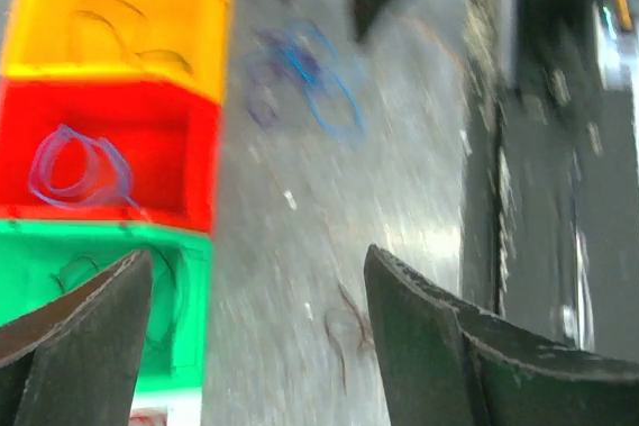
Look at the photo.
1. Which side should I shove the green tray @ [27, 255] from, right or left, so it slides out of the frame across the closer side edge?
right
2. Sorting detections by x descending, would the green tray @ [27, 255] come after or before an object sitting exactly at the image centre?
after
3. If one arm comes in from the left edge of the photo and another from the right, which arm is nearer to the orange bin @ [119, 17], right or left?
left
